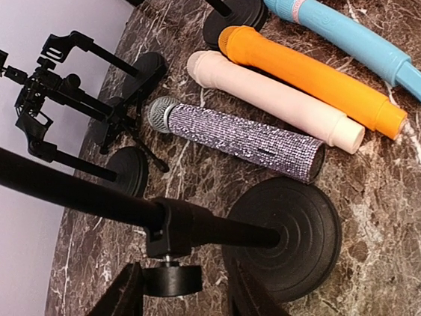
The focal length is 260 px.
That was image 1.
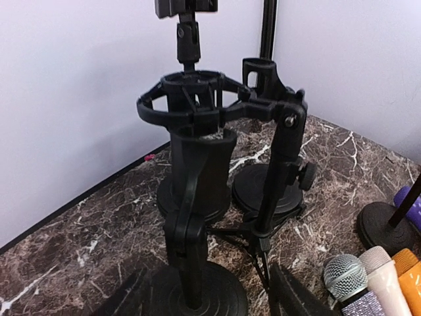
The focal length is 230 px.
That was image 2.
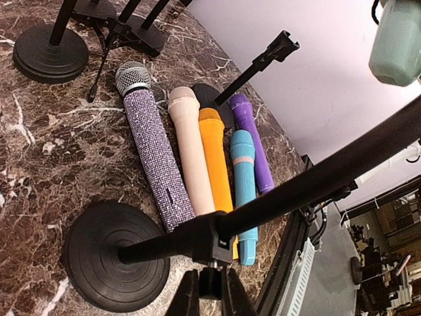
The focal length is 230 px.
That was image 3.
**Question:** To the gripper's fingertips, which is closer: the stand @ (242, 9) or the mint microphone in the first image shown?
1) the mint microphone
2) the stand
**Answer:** 1) the mint microphone

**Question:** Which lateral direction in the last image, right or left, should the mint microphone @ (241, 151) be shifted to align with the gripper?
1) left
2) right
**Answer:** 1) left

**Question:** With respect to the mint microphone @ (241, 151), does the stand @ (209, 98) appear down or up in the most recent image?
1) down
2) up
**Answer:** 2) up

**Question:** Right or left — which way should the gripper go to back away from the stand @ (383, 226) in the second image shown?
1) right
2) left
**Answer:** 2) left

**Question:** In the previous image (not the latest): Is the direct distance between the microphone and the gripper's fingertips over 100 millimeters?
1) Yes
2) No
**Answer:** 1) Yes

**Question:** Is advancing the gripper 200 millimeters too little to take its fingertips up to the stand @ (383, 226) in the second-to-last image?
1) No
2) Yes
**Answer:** 1) No

